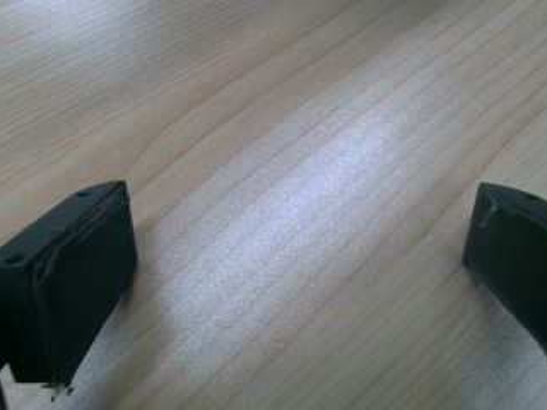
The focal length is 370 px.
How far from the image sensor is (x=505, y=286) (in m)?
0.072

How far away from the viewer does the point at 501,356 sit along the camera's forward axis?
3.59 inches

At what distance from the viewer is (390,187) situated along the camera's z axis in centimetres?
11.0

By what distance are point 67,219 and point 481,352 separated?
0.099 m

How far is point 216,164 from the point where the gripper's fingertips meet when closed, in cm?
3.1

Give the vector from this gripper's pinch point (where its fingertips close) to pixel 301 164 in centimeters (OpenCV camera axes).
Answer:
(-0.2, -1.4, 0.1)

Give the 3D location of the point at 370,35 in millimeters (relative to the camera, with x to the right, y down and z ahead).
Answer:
(35, -62, 135)

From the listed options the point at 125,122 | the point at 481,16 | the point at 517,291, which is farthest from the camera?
the point at 481,16

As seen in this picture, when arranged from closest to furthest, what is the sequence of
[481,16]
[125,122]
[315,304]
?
[315,304] → [125,122] → [481,16]

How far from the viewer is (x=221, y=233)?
10.3 centimetres

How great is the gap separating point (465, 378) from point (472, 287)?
0.075 feet

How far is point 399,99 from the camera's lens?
0.404 ft

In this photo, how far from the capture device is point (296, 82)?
12.5cm

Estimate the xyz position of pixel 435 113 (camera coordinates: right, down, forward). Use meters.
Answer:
(0.053, -0.030, 0.121)

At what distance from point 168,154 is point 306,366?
7.2 centimetres

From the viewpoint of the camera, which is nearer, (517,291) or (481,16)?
(517,291)

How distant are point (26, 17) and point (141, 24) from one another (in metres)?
0.042

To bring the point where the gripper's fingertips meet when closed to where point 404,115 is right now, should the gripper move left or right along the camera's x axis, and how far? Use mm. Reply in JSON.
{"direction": "right", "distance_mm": 32}

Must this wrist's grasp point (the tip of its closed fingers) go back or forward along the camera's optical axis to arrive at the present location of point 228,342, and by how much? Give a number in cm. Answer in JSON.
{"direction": "back", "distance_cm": 2.0}

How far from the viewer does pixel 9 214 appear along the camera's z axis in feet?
0.342

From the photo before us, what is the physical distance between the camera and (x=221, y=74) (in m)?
0.126

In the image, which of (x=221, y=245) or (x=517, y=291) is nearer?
(x=517, y=291)

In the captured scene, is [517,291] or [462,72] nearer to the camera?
[517,291]

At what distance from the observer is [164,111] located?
0.119m

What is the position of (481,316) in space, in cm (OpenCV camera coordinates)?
(5.4, 2.9, 9.5)

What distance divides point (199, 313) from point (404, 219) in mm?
62

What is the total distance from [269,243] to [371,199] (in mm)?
33
